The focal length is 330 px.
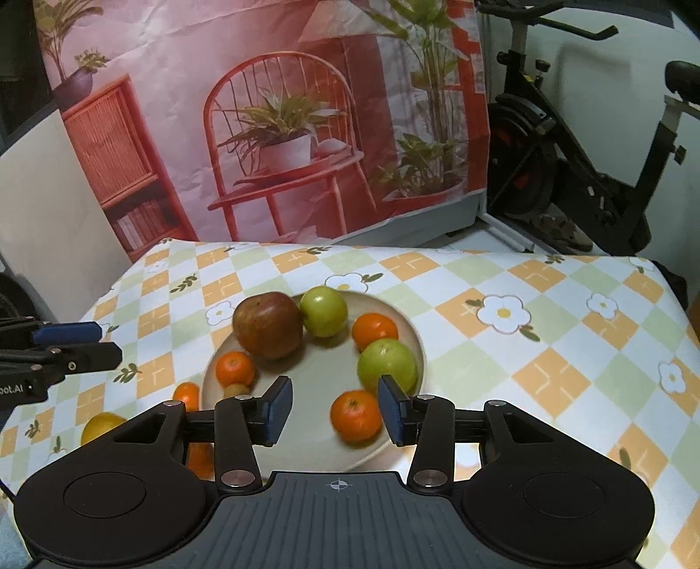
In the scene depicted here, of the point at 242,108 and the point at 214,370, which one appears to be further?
the point at 242,108

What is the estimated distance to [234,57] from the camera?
599mm

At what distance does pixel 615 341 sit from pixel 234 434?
13.25 inches

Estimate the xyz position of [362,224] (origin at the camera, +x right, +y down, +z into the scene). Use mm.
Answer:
(86, -262, 1022)

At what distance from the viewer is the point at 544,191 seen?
0.943 metres

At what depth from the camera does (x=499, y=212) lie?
1193 millimetres

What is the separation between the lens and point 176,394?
268 mm

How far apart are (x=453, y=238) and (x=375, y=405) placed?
1.167 m

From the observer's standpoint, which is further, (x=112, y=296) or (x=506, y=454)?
(x=112, y=296)

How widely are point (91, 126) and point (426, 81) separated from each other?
37.24 inches

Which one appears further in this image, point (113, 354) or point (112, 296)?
point (112, 296)

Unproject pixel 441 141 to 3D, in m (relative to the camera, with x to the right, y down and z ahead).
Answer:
(0.349, -0.540, 0.932)

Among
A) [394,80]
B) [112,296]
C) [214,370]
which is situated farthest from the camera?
[394,80]

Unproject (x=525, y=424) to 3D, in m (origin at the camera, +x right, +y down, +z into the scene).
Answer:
(0.052, 0.032, 0.075)

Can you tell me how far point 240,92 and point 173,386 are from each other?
28.00 inches

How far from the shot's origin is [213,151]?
0.731m

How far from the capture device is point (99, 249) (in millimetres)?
998

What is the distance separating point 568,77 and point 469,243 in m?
0.847

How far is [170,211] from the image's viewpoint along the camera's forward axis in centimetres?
76.7

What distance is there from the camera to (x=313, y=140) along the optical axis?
31.87 inches

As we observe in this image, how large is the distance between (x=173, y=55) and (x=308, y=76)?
355 millimetres

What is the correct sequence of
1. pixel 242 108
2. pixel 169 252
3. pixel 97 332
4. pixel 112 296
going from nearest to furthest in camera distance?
pixel 97 332 → pixel 112 296 → pixel 169 252 → pixel 242 108

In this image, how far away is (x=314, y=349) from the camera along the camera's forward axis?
1.019ft
